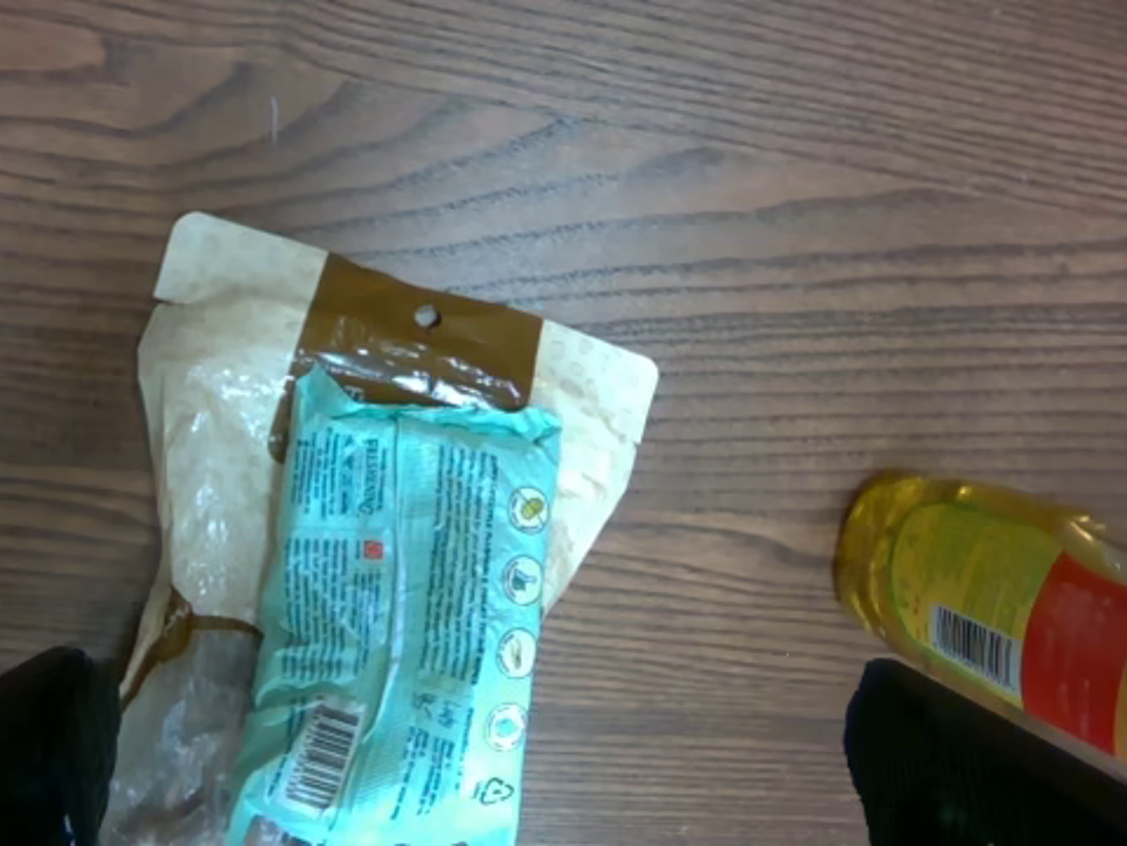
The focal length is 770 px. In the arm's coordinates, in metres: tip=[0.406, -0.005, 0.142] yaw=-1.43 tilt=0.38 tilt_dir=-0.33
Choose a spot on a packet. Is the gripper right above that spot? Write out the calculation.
Packet: pixel (402, 591)
Spot straight below the gripper: (395, 504)
Offset right in the picture: about 0.001 m
Offset up in the picture: about -0.023 m
Picture right, in the arm's axes = (cos(yaw), sin(yaw)) = (cos(-1.43), sin(-1.43)) = (0.140, -0.990)
Picture up, in the arm's axes = (-sin(yaw), cos(yaw)) = (0.990, 0.140)
Move = offset right * picture right + offset up * picture up = 0.001 * (0.140, -0.990) + (-0.023) * (0.990, 0.140) = (-0.023, -0.004) m
New position = tip + move = (0.406, -0.005) + (-0.023, -0.004) = (0.383, -0.009) m
Distance to move = sqrt((-0.023)^2 + (-0.004)^2) = 0.023 m
Lined up (within 0.02 m)? 0.023 >= 0.02, so no
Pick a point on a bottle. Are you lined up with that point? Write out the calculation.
Bottle: pixel (1022, 621)
Spot straight below the gripper: (395, 504)
Offset right in the picture: about 0.174 m
Offset up in the picture: about -0.035 m
Picture right, in the arm's axes = (cos(yaw), sin(yaw)) = (cos(-1.43), sin(-1.43)) = (0.140, -0.990)
Picture up, in the arm's axes = (-sin(yaw), cos(yaw)) = (0.990, 0.140)
Move = offset right * picture right + offset up * picture up = 0.174 * (0.140, -0.990) + (-0.035) * (0.990, 0.140) = (-0.010, -0.177) m
New position = tip + move = (0.406, -0.005) + (-0.010, -0.177) = (0.396, -0.182) m
Distance to move = sqrt((-0.010)^2 + (-0.177)^2) = 0.177 m
Lined up (within 0.02 m)? 0.177 >= 0.02, so no
